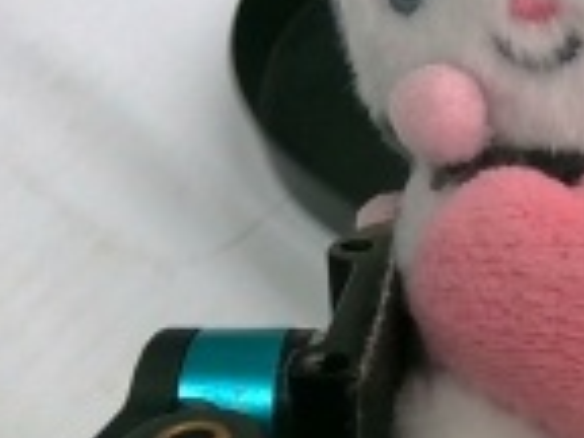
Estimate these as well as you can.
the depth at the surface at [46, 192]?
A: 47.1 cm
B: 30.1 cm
B
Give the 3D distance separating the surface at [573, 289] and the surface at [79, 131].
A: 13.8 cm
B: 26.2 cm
B
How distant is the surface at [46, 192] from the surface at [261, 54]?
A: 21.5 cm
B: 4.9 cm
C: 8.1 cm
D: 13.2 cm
C
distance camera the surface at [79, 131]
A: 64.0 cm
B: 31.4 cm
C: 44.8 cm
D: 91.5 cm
B
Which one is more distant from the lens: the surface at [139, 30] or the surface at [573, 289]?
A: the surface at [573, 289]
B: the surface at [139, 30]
B
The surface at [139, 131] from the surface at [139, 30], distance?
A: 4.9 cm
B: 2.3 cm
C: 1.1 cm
A
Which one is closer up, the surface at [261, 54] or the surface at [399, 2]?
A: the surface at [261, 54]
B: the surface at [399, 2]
B
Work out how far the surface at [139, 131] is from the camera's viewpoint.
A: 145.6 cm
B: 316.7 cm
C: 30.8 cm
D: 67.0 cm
C
